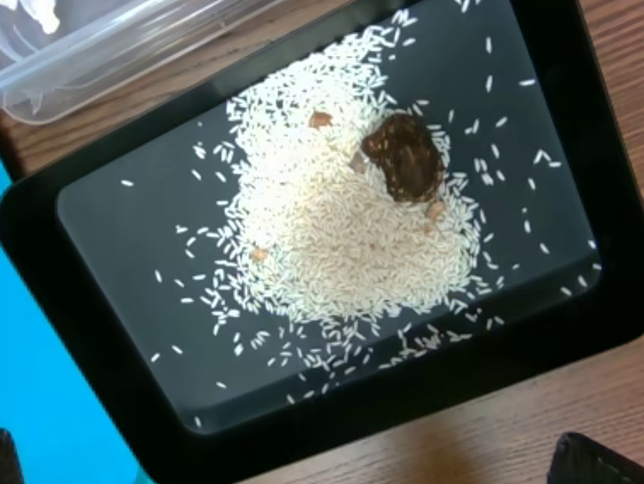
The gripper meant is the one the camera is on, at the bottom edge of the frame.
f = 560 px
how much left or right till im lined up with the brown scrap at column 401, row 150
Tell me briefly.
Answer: Best guess: 5.4 centimetres to the right.
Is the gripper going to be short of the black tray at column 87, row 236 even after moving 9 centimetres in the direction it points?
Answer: Yes.
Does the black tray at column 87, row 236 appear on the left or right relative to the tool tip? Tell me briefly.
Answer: Left, as far as I can tell.
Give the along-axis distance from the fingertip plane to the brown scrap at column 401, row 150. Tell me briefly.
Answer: Looks like 18.0 centimetres.
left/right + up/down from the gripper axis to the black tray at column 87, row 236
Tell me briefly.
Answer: Shift 10.6 centimetres to the left and 4.2 centimetres down.
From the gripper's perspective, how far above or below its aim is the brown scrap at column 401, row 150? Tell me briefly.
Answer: Move 1.1 centimetres up.
